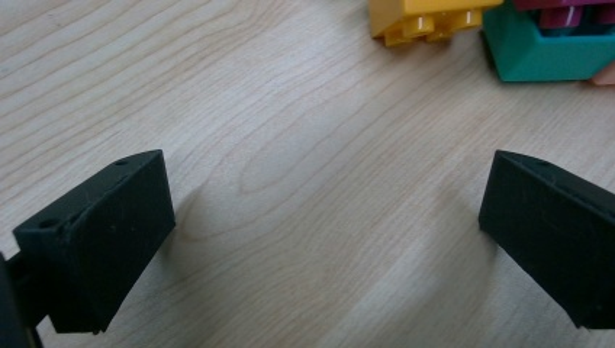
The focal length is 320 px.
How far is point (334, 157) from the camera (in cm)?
10.3
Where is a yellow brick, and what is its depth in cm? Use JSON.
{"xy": [424, 18], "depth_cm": 9.5}
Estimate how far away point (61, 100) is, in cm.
10.9
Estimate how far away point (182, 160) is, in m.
0.102
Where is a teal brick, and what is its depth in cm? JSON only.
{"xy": [544, 50], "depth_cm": 9.7}
